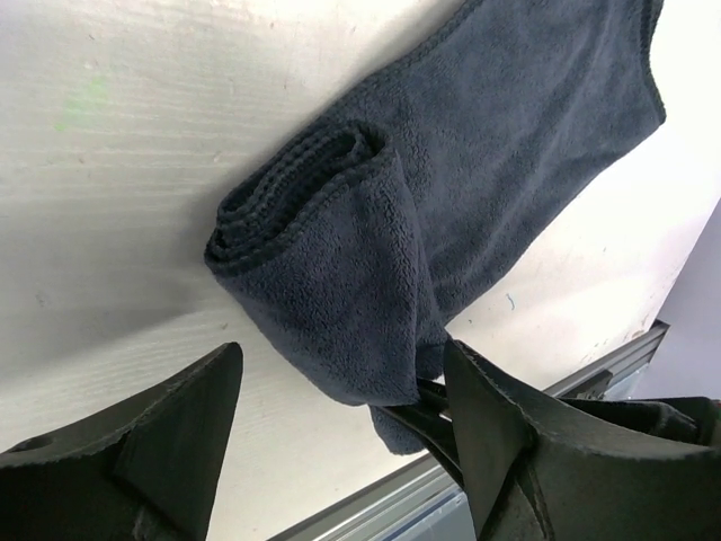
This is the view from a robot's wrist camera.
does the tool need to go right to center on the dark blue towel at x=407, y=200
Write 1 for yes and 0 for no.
1
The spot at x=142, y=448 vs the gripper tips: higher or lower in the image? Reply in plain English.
In the image, the spot at x=142, y=448 appears lower than the gripper tips.
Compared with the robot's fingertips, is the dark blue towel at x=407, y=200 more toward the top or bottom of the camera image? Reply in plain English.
The dark blue towel at x=407, y=200 is nearer the top of the camera image than the robot's fingertips.
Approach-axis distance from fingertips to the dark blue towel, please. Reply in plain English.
Estimated 41 millimeters.
